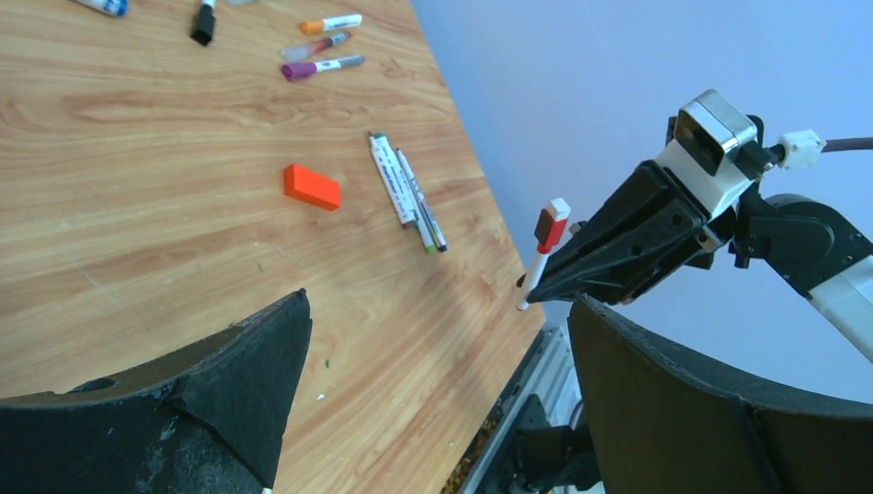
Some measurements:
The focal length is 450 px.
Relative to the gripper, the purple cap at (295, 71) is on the left.
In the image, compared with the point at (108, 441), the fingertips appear higher.
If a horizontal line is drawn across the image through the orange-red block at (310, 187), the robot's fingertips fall below it.
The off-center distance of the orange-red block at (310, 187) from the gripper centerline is 11.0 centimetres left.
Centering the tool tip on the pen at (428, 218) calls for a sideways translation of 1.8 centimetres left.
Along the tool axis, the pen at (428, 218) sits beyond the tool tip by 27.5 centimetres.
